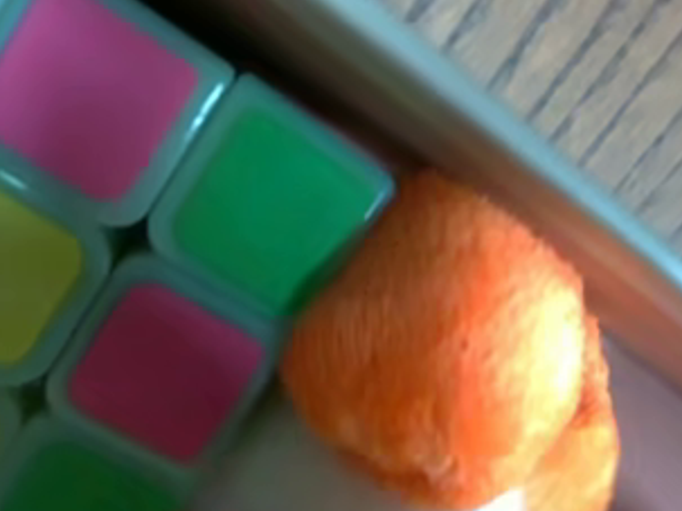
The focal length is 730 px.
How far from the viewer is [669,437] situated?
0.486 feet

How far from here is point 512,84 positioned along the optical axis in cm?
12.9

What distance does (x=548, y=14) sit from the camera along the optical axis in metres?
0.127

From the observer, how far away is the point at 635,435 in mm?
148

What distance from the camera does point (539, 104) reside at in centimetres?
13.1

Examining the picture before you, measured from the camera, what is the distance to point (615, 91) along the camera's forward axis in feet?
0.435

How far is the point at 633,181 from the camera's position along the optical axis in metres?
0.137

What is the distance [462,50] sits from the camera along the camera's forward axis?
12.7 centimetres
